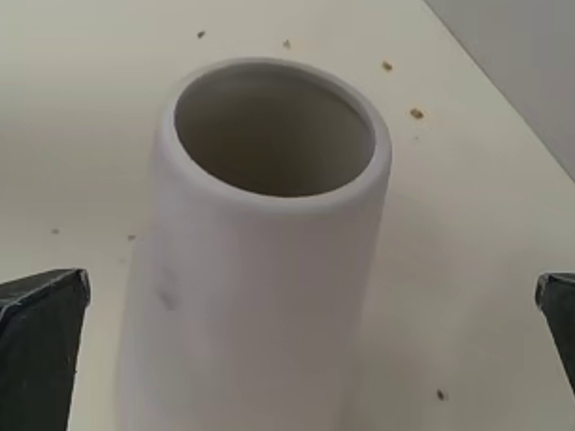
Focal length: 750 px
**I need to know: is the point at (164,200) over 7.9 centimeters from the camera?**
Yes

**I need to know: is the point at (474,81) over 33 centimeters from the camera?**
Yes

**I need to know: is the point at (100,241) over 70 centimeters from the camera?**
No

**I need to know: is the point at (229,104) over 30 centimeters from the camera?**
No

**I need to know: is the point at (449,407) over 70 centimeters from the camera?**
No

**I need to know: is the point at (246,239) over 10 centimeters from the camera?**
Yes

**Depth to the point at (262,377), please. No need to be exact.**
About 20 centimeters

